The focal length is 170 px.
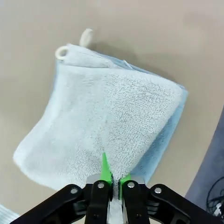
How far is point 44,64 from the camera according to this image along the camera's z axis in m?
0.242

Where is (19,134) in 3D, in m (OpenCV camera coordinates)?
(-0.163, 0.039, 0.265)

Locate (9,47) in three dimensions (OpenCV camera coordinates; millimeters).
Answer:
(-181, -115, 245)

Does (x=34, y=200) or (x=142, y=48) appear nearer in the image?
(x=142, y=48)

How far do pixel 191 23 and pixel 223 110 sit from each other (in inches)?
42.83

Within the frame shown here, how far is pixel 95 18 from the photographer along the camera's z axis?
0.223m

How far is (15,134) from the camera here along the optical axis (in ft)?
0.875

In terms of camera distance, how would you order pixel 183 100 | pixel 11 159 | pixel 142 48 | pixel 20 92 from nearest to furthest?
1. pixel 183 100
2. pixel 142 48
3. pixel 20 92
4. pixel 11 159

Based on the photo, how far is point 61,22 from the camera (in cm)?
22.9

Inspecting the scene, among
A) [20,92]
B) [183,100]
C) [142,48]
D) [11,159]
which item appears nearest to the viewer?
[183,100]

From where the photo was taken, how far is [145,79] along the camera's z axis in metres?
0.162

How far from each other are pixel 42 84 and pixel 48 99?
0.084 ft

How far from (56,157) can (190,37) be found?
0.245 meters

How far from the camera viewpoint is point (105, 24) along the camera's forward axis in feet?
0.732

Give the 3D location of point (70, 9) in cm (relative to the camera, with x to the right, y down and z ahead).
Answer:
(-6.5, -16.0, 22.5)

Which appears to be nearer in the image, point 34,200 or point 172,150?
point 172,150

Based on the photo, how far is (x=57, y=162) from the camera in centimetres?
18.8

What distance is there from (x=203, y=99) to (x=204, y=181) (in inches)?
49.42

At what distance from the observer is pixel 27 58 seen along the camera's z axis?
24.4cm

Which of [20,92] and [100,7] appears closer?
[100,7]

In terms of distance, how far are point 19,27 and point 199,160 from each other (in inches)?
14.75

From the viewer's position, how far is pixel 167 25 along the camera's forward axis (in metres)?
0.213

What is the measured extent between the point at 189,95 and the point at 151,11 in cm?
13.5
